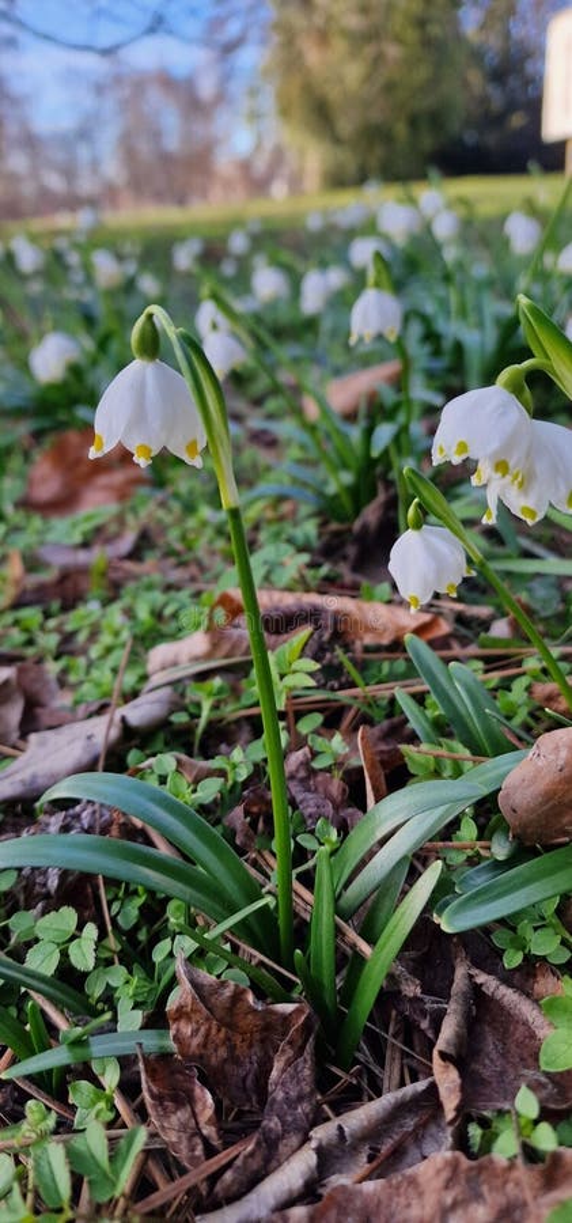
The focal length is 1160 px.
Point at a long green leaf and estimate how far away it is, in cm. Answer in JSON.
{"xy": [178, 836], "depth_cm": 28.7}
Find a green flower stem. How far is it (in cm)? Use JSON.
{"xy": [249, 594], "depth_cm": 25.0}
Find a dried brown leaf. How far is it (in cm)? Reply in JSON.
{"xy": [249, 1066], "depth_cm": 27.2}
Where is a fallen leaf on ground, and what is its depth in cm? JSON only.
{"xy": [291, 623], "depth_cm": 41.8}
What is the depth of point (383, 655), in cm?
39.4
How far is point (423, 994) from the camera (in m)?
0.283
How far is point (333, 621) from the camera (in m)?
0.410
